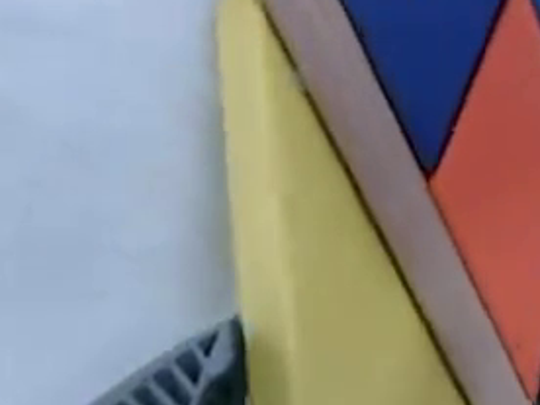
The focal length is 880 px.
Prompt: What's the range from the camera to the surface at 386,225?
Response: around 14.7 centimetres

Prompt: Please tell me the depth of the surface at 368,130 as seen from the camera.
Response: around 14.1 centimetres

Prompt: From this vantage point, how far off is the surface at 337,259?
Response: around 14.4 centimetres

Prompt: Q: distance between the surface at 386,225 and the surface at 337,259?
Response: around 1.1 centimetres

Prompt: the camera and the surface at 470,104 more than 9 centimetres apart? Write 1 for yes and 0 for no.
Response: 1

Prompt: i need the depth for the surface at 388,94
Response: around 13.9 centimetres

